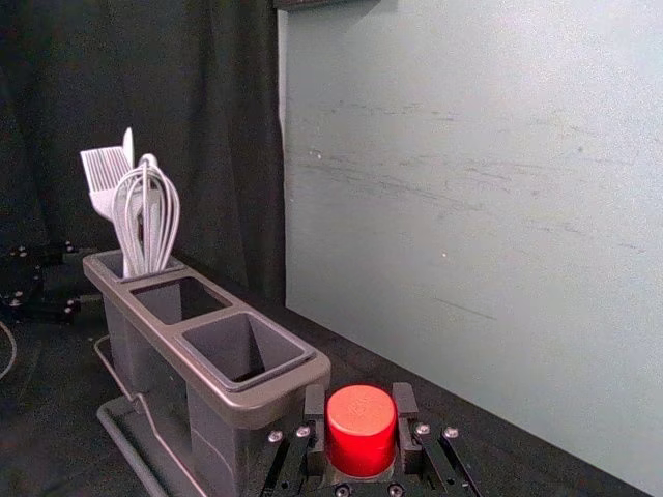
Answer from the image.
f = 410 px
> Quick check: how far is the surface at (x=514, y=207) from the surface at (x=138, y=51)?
Somewhere around 29.0 inches.
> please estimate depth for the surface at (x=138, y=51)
30.2 inches.
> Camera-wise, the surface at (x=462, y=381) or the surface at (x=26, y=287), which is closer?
Should be the surface at (x=26, y=287).
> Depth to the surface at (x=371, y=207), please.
Its depth is about 32.8 inches.
